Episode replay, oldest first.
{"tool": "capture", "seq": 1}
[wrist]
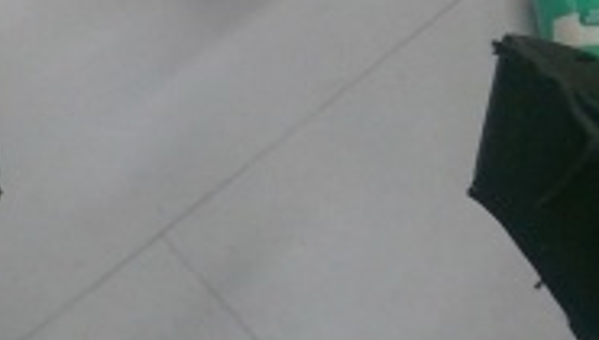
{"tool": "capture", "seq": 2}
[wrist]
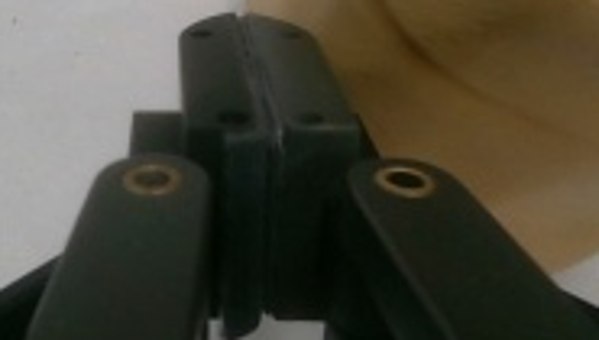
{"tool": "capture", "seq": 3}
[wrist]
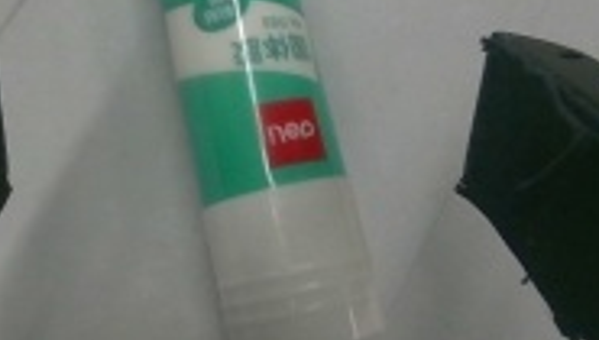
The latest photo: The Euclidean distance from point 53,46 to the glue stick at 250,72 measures 4.5 centimeters.
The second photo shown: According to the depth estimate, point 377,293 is 7.5 centimeters from the camera.
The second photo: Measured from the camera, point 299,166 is 8.5 centimeters away.
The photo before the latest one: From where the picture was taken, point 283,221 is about 8.7 centimeters away.
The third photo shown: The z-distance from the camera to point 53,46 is 13.0 centimeters.
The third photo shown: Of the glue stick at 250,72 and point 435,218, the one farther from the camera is point 435,218.
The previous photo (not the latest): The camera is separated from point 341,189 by 8.3 centimeters.
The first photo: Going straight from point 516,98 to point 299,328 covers 9.9 centimeters.
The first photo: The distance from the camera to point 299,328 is 18.3 centimeters.
